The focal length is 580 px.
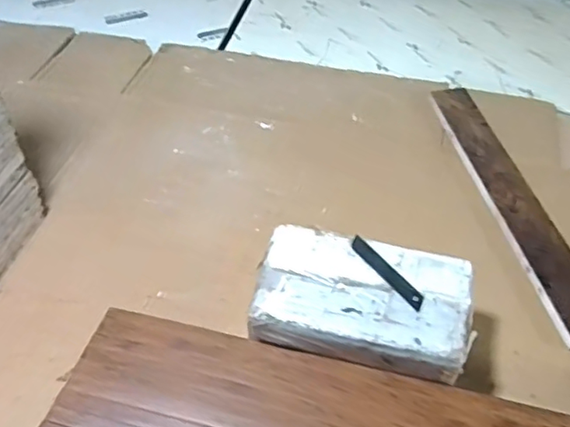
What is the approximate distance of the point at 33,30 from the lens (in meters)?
1.033

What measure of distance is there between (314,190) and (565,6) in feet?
2.244

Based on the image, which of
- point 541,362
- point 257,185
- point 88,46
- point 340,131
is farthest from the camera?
point 88,46

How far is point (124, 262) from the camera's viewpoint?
2.263 feet

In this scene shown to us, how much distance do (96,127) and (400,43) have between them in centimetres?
54.5

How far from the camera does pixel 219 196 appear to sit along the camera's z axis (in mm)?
776

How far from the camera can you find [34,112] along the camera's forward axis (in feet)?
2.896

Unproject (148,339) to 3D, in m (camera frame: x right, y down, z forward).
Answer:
(-0.131, 0.121, 0.557)

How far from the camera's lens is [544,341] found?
24.68 inches

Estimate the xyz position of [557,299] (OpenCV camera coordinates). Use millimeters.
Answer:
(305, 96, 652)

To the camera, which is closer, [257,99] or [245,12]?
[257,99]

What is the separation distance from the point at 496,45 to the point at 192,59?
1.741 ft

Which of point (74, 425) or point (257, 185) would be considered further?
point (257, 185)

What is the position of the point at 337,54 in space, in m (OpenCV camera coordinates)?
(0.090, -0.276, 1.019)

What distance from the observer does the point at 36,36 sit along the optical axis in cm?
102.3

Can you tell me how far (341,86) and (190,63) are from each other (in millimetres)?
259

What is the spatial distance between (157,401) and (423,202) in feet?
1.416

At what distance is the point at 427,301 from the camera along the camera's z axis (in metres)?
0.546

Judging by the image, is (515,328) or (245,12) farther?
(245,12)

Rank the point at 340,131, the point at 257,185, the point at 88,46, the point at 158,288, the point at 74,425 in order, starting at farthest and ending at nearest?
the point at 88,46
the point at 340,131
the point at 257,185
the point at 158,288
the point at 74,425

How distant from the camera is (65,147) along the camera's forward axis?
831 mm

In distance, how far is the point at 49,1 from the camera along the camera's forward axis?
1126mm

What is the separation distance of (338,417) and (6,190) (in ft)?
1.467
